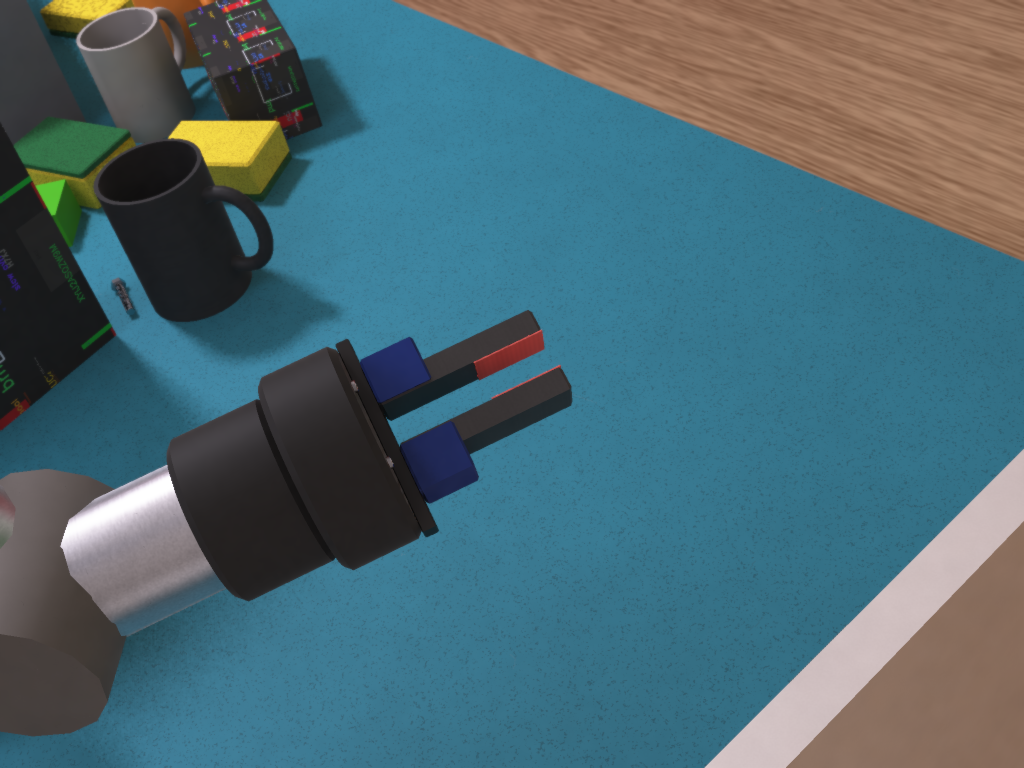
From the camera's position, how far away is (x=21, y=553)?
1.542 feet

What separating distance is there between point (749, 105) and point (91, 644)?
193.0cm

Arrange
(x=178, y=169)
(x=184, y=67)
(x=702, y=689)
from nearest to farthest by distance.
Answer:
(x=702, y=689) < (x=178, y=169) < (x=184, y=67)

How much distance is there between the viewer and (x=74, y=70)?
3.834 feet

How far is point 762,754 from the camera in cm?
43.5

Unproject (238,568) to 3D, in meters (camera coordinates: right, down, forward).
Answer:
(-0.102, 0.069, 0.474)

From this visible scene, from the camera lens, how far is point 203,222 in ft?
2.716

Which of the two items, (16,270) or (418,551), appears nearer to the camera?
(418,551)

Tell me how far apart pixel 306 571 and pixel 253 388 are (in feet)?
1.079

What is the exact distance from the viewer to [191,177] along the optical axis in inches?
31.85

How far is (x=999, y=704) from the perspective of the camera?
572mm

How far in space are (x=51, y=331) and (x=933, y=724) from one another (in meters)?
0.589

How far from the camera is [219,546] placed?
469 mm

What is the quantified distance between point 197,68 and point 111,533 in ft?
2.434

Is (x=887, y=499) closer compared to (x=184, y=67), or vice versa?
(x=887, y=499)

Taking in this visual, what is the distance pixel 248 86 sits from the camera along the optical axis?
0.971 metres

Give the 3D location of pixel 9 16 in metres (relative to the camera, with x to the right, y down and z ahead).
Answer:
(-0.394, -0.288, 0.999)

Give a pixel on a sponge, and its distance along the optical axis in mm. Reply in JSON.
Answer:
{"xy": [71, 154], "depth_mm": 987}
